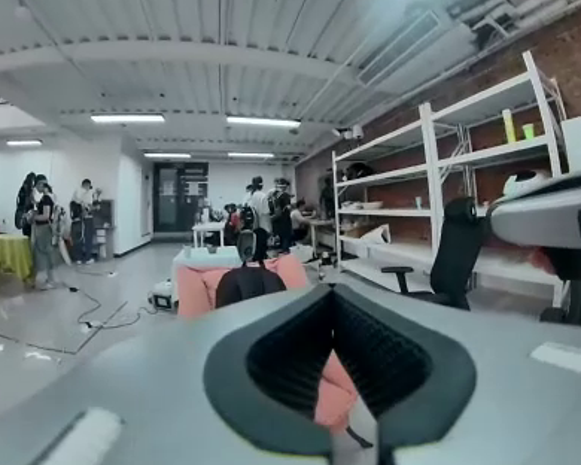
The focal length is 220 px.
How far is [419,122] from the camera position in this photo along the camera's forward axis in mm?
1663

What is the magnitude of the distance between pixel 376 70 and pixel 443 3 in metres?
1.012

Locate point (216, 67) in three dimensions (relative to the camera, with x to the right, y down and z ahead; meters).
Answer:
(-1.028, -2.020, 2.351)

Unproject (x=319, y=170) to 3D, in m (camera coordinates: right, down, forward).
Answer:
(0.711, -1.532, 5.449)

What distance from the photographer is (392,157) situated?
9.592 feet

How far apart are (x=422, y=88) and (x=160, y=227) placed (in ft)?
20.903

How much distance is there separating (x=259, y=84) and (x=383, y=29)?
6.260ft

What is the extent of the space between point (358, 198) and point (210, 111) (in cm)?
317.1

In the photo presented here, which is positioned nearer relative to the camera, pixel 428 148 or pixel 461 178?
pixel 428 148

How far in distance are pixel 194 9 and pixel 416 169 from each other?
256.2cm

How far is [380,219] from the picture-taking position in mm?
3326

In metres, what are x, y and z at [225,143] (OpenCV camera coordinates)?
(-1.677, -2.140, 5.309)

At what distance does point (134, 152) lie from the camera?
5.074 meters

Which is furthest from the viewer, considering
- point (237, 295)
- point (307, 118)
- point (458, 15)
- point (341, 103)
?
point (307, 118)

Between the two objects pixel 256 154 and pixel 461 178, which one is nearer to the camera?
pixel 461 178

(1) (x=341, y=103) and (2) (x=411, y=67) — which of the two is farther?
(1) (x=341, y=103)

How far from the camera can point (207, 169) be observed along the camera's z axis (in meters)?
5.637

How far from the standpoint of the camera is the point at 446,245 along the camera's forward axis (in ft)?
4.516

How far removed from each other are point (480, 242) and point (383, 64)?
6.686 ft

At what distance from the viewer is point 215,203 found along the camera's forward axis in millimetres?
5761

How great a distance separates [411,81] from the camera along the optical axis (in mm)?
2001

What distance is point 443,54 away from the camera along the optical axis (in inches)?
55.82

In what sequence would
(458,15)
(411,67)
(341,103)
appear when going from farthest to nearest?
(341,103)
(411,67)
(458,15)
